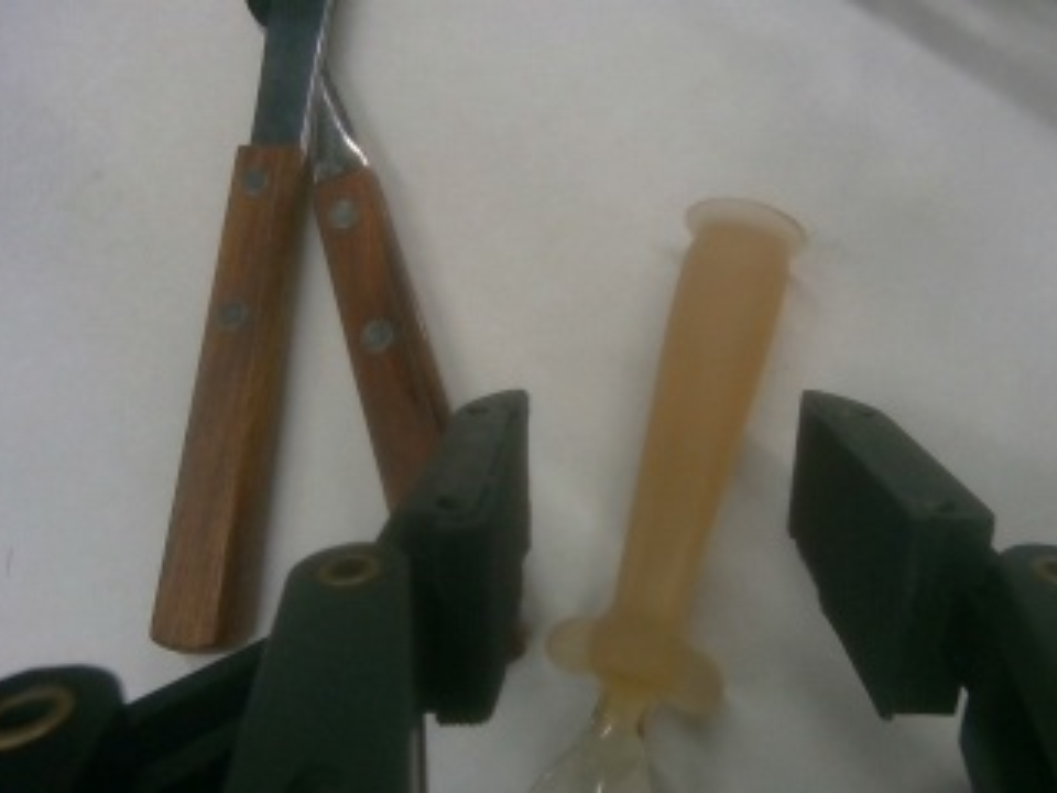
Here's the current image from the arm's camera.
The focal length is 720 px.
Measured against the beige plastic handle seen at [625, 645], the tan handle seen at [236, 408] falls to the left in the image.
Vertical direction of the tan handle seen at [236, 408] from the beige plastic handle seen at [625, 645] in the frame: up
